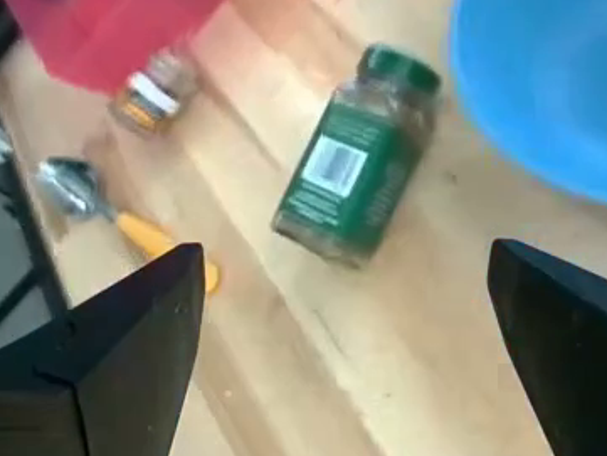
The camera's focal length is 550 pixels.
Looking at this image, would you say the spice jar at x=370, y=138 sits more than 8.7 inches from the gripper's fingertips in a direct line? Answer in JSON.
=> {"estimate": false}
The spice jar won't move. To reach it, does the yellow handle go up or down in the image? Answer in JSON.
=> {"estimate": "up"}
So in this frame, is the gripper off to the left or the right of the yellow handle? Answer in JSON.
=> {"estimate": "right"}
